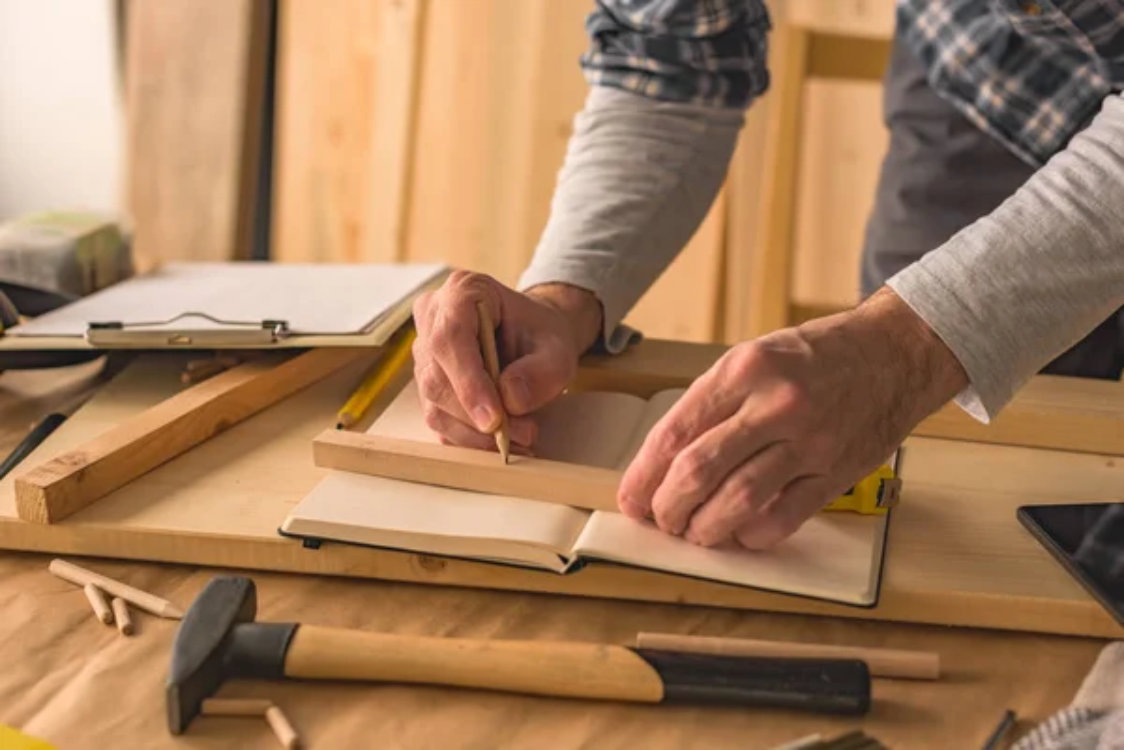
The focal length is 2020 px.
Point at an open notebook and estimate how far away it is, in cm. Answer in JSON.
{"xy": [579, 533], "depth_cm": 96.8}
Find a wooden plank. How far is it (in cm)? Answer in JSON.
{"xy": [169, 432], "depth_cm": 107.0}
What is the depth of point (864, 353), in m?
0.970
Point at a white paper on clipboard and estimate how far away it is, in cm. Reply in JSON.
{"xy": [240, 302], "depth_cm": 125.3}
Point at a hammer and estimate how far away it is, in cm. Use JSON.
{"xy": [480, 666], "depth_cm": 88.0}
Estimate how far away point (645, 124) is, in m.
1.277
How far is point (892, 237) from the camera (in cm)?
151.6
